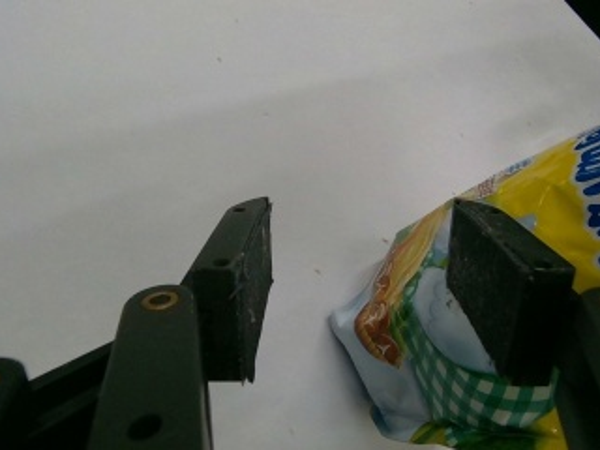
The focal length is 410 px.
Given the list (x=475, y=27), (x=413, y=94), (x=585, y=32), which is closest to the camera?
(x=413, y=94)

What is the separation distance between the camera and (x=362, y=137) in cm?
25.4

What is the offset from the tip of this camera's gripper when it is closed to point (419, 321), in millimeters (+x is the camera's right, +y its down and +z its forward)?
(25, 31, 27)

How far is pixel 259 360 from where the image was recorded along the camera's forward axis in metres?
0.169

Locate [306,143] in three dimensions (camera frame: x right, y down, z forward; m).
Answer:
(0.004, -0.047, 0.234)

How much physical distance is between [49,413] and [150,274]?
0.110 meters

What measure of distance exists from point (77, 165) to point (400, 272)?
0.470 feet

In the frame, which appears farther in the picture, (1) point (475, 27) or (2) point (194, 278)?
(1) point (475, 27)

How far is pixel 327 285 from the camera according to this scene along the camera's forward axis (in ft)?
0.648

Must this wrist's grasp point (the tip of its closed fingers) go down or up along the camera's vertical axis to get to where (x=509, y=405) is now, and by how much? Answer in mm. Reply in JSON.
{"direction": "down", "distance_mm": 49}

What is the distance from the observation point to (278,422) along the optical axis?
0.161 meters

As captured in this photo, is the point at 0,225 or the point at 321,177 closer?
the point at 0,225

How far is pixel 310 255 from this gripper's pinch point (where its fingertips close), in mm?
92

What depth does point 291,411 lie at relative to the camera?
16.5 cm

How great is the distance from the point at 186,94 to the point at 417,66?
187mm

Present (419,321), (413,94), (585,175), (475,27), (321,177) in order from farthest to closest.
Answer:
(475,27)
(413,94)
(321,177)
(419,321)
(585,175)

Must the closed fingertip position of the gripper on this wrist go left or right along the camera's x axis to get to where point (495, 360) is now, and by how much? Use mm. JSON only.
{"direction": "right", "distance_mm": 24}

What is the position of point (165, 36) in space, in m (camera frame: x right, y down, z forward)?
(-0.075, -0.106, 0.231)

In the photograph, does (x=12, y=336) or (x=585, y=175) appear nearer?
(x=585, y=175)

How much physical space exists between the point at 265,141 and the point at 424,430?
0.158 m

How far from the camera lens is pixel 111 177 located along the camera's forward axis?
0.182 meters

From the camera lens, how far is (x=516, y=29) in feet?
1.361

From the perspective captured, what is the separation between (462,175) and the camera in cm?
27.5

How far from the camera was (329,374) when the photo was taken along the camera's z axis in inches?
6.98

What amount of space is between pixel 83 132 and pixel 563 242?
7.65 inches

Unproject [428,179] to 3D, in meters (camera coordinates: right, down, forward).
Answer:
(0.083, -0.030, 0.260)

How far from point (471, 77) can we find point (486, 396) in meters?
0.297
